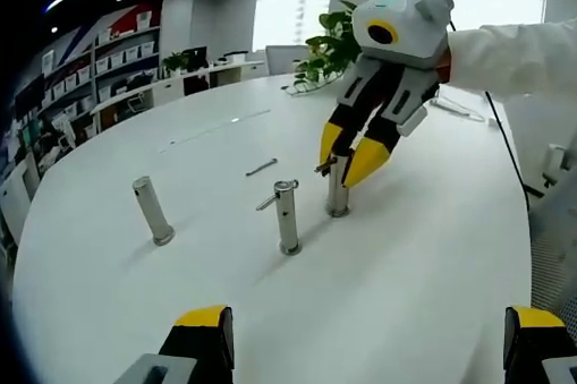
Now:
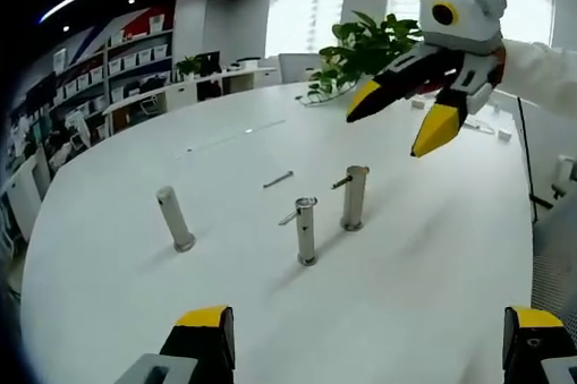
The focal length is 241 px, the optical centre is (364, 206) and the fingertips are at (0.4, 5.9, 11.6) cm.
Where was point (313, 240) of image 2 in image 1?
[295, 227]
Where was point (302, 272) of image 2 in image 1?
[285, 261]
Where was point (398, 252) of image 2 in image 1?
[387, 238]
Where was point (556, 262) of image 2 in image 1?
[553, 248]
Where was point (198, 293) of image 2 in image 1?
[182, 286]
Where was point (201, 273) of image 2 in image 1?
[183, 265]
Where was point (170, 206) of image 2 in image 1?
[147, 198]
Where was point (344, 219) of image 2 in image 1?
[329, 205]
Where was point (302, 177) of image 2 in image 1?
[285, 163]
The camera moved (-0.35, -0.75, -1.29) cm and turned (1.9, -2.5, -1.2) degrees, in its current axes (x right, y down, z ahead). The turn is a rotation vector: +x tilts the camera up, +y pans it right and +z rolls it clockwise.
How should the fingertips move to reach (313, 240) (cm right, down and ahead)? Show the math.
In image 1: (295, 227)
Lens distortion: small
Corrected for the turn = (295, 227) rotated by (-1.9, 2.5, 1.2) degrees = (306, 233)
Parallax in x = 306 - 313 = -7 px, too small to triangulate
Depth by eye ≈ 19.8 cm
Right of the camera ≈ -4.3 cm
Down from the camera ≈ 2.9 cm
Offset = (right, down, depth) - fingertips = (-4.3, 2.9, 19.8) - (0.4, 5.9, 11.6) = (-4.7, -3.0, 8.2) cm
Between the fingers? no
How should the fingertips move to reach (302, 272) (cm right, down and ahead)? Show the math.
In image 1: (285, 261)
Lens distortion: small
Corrected for the turn = (285, 261) rotated by (-1.9, 2.5, 1.2) degrees = (295, 267)
Parallax in x = 295 - 302 = -7 px, too small to triangulate
Depth by eye ≈ 20.0 cm
Right of the camera ≈ -5.5 cm
Down from the camera ≈ 5.8 cm
Offset = (right, down, depth) - fingertips = (-5.5, 5.8, 20.0) - (0.4, 5.9, 11.6) = (-5.9, -0.1, 8.4) cm
Between the fingers? no
